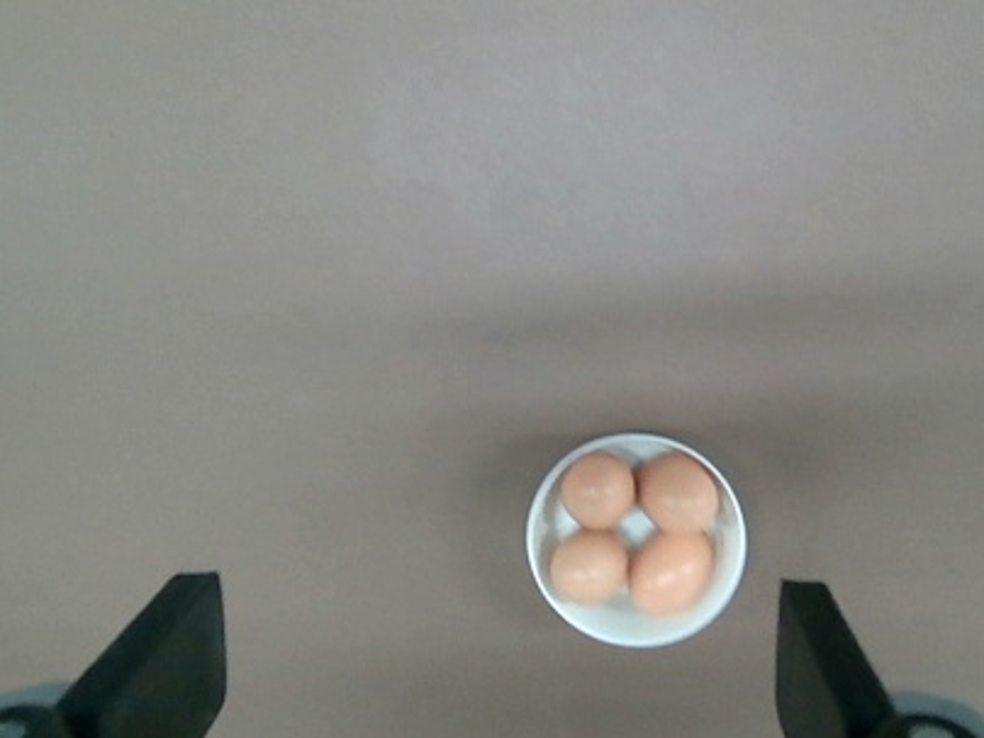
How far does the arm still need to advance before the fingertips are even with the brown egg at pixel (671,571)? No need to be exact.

34 centimetres more.

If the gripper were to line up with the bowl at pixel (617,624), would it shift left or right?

The bowl at pixel (617,624)? right.

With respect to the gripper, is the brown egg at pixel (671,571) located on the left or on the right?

Should be right.

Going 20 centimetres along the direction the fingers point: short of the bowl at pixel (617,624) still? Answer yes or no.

Yes.

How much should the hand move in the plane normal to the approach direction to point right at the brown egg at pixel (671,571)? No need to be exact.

Shift 7 centimetres right and 15 centimetres down.

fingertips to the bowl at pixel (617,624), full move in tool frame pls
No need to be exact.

Move 4 centimetres right, 19 centimetres down and 35 centimetres forward.

